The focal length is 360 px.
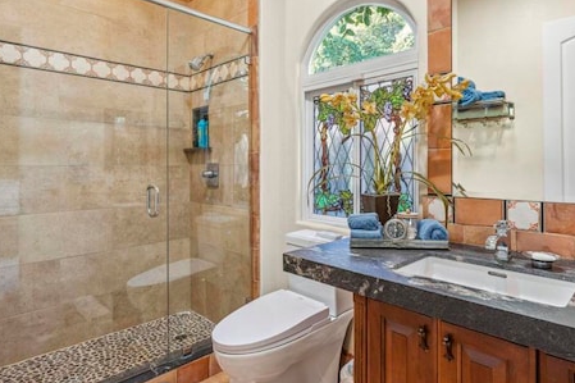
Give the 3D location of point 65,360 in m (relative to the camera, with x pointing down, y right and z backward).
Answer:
(0.93, -1.22, -2.28)

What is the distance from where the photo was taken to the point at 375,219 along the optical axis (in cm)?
148

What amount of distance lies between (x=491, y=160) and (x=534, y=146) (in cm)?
17

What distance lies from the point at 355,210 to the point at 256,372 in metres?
0.93

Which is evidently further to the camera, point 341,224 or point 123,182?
point 123,182

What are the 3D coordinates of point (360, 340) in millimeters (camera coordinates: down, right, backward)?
(499, 253, -1242)

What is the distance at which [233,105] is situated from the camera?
8.13ft

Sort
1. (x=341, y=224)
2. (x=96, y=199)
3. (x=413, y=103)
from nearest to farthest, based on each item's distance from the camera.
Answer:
(x=413, y=103) → (x=341, y=224) → (x=96, y=199)

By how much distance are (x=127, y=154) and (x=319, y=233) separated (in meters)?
1.42

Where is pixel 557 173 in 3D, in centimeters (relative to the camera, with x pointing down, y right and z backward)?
(-6, 100, -122)

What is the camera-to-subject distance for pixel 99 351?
235 cm

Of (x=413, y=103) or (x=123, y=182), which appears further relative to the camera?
(x=123, y=182)

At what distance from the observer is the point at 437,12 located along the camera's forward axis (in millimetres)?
1473

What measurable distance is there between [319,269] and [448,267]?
48 cm

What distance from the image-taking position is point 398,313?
1112 millimetres

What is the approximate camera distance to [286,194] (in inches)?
93.0

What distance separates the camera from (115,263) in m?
2.57

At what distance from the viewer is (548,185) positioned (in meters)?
1.24

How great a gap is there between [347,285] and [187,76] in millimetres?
1999

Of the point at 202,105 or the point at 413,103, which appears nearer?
the point at 413,103

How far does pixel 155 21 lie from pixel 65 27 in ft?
1.65

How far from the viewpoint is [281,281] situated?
2386mm

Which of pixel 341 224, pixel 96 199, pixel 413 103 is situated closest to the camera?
pixel 413 103
